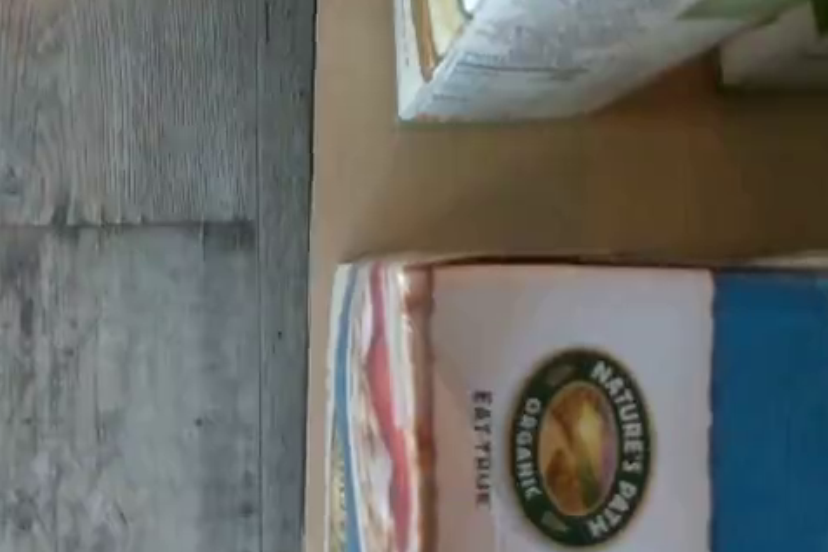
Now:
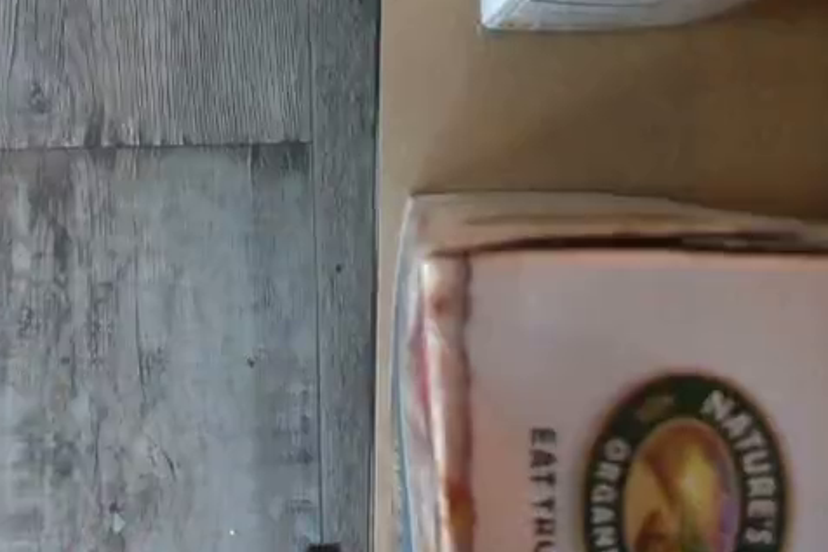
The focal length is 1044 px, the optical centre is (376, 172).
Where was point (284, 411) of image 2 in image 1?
[228, 467]
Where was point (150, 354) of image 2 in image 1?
[106, 415]
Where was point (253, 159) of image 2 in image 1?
[204, 236]
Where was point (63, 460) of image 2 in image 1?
[23, 514]
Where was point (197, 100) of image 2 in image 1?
[155, 183]
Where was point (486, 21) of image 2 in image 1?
[402, 114]
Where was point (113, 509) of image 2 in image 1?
out of view
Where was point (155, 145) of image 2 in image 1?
[116, 223]
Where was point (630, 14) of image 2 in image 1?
[518, 110]
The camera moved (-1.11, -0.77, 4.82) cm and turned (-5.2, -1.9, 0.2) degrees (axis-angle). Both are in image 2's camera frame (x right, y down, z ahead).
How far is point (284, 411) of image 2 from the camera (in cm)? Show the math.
Match in image 1: (228, 467)
Lens distortion: small
Without the rotation = (228, 467) rotated by (5.2, 1.9, -0.2) degrees = (267, 366)
Parallax in y = 366 − 411 = -45 px
Pixels from centre = 366 − 172 = 194 px
Depth = (focal length × move down − pixels from centre × move ahead) ÷ parallax = (1044 × (-0.77) − 194 × 4.82) ÷ (-45) = (-803.88 − 935.08) ÷ (-45) = -1738.96 ÷ (-45) = 38.6 cm
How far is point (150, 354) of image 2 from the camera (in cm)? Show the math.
Match in image 1: (106, 415)
Lens distortion: small
Without the rotation = (106, 415) rotated by (5.2, 1.9, -0.2) degrees = (147, 316)
Parallax in y = 316 − 354 = -38 px
Pixels from centre = 316 − 172 = 144 px
Depth = (focal length × move down − pixels from centre × move ahead) ÷ parallax = (1044 × (-0.77) − 144 × 4.82) ÷ (-38) = (-803.88 − 694.08) ÷ (-38) = -1497.96 ÷ (-38) = 39.4 cm
